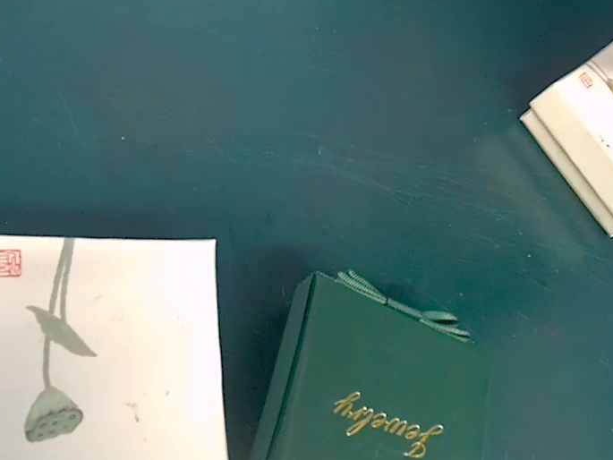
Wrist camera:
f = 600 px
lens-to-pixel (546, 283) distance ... 13 inches
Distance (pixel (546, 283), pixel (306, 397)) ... 6 inches
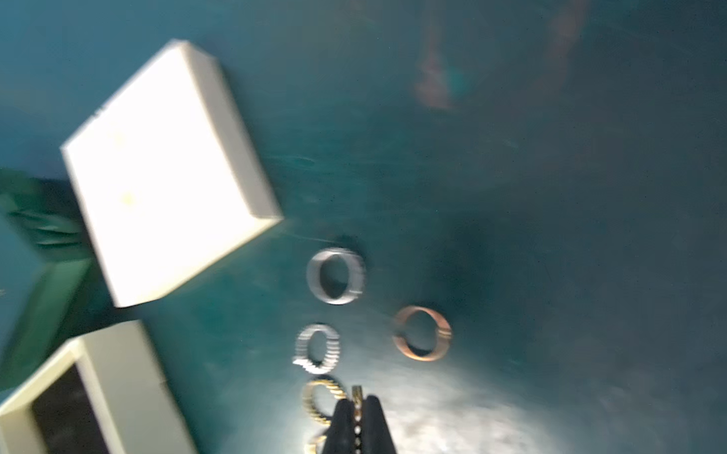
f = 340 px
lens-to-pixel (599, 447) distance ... 5 inches
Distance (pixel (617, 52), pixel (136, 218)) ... 8 inches
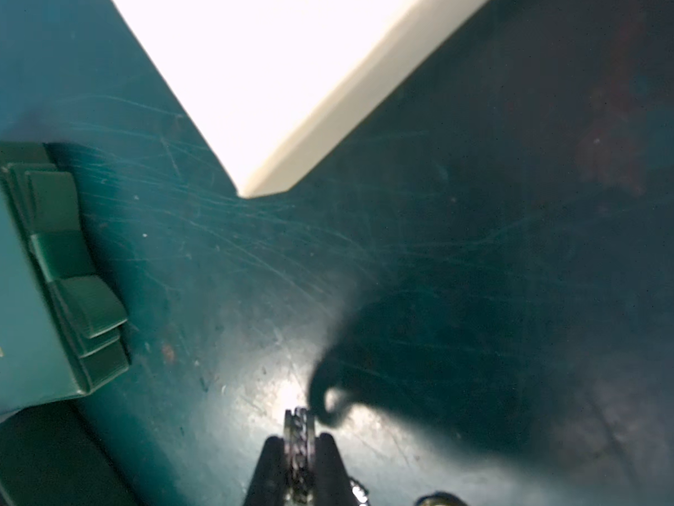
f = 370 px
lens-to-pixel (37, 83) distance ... 5 inches
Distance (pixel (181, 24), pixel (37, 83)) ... 4 inches
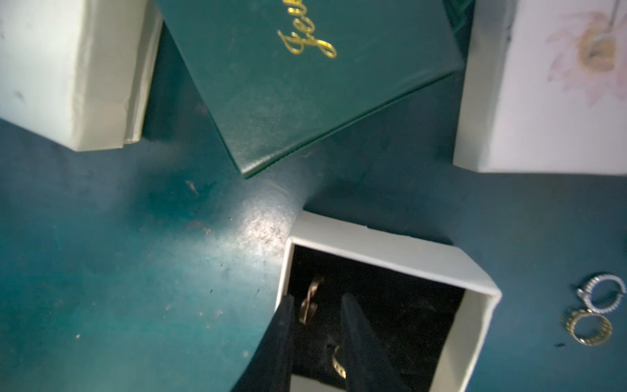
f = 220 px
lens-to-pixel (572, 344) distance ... 5 inches
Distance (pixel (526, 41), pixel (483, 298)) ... 4 inches
